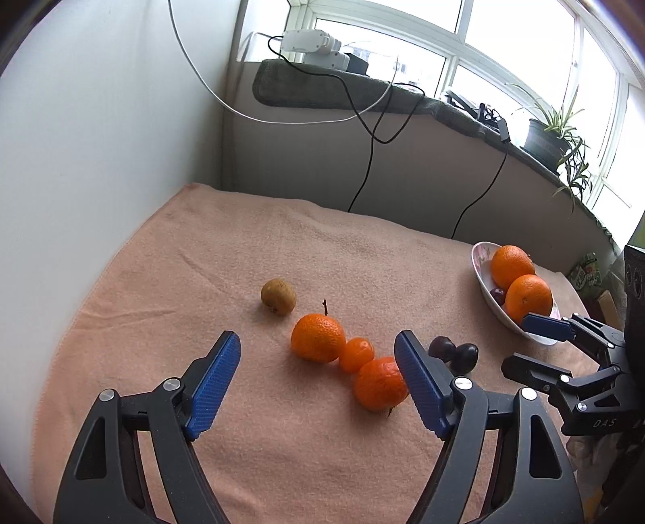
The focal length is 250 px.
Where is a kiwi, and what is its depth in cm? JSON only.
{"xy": [278, 296], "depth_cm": 18.4}
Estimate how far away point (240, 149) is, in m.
0.409
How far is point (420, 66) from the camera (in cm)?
81.2
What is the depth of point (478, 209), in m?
0.451
